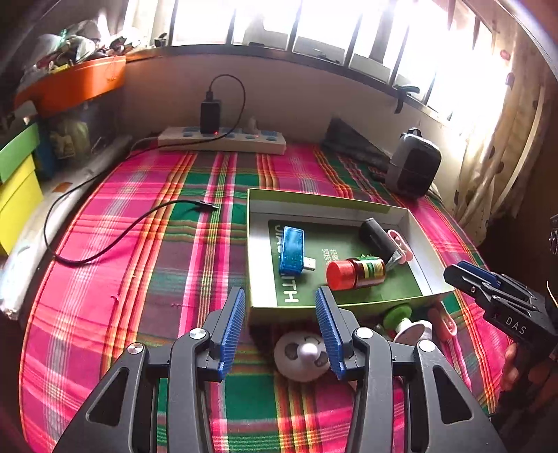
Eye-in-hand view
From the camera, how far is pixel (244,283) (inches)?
About 7.7 inches.
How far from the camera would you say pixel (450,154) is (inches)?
About 21.2 inches.
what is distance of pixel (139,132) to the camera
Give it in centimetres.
About 40.8 centimetres.
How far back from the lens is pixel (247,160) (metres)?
About 0.372 metres.
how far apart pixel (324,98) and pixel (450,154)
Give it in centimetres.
About 51.2 centimetres.
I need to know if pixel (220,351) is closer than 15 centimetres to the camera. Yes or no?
Yes.
